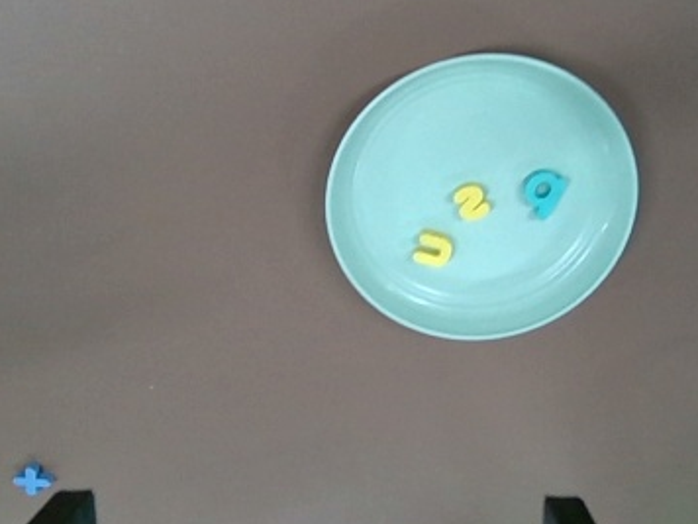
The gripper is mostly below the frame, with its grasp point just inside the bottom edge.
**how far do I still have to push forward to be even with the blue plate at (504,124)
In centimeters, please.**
32.8cm

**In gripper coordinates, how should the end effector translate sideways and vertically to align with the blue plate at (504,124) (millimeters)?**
Right by 94mm, up by 93mm

